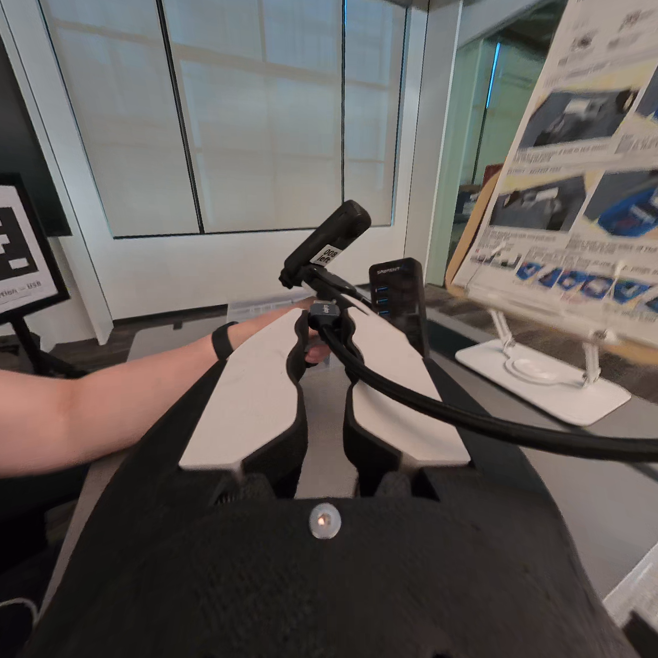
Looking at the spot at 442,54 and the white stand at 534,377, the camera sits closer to the white stand at 534,377.
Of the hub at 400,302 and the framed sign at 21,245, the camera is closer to the hub.
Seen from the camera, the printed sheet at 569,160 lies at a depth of 38.9 cm.
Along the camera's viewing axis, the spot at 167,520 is 5.4 cm out.
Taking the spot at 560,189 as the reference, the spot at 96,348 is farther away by 175.0 cm.
